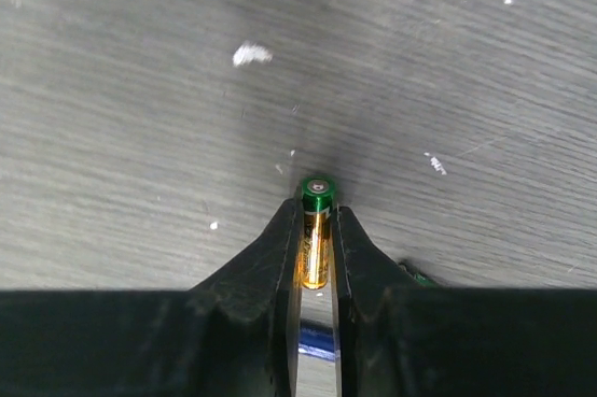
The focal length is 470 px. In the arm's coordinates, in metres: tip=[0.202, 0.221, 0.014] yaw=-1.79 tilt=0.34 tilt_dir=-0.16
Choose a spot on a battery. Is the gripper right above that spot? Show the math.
Battery: pixel (316, 253)
Going straight down, the gripper lands at: (318, 205)
Error right in the image: about 0.000 m
Error up in the image: about -0.012 m
Image right, in the arm's axes = (cos(yaw), sin(yaw)) = (cos(-1.79), sin(-1.79)) = (-0.217, -0.976)
Image up, in the arm's axes = (-sin(yaw), cos(yaw)) = (0.976, -0.217)
Move = error right * image right + error up * image up = 0.000 * (-0.217, -0.976) + (-0.012) * (0.976, -0.217) = (-0.012, 0.003) m
New position = tip + move = (0.202, 0.221) + (-0.012, 0.003) = (0.190, 0.224) m
Length of the move = sqrt((-0.012)^2 + 0.003^2) = 0.012 m
Lined up (within 0.02 m)? 0.012 < 0.02, so yes
